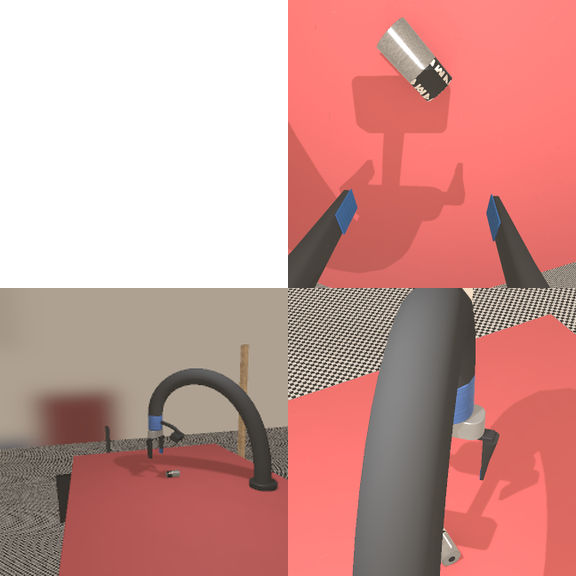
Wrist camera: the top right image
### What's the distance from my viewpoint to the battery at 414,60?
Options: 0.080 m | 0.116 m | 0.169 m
0.116 m

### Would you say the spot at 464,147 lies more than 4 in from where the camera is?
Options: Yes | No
Yes

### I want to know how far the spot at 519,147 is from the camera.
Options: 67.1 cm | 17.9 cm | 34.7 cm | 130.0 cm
17.9 cm

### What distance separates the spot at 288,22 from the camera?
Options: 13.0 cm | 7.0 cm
13.0 cm

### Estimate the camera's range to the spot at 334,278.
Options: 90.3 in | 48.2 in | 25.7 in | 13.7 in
13.7 in

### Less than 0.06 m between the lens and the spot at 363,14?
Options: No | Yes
No

